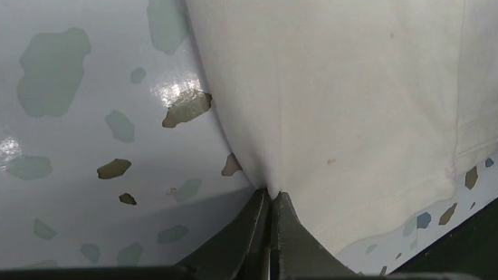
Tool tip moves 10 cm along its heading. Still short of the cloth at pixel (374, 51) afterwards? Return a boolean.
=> False
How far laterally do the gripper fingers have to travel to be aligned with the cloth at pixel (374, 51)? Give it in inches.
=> 1.8 in to the right.
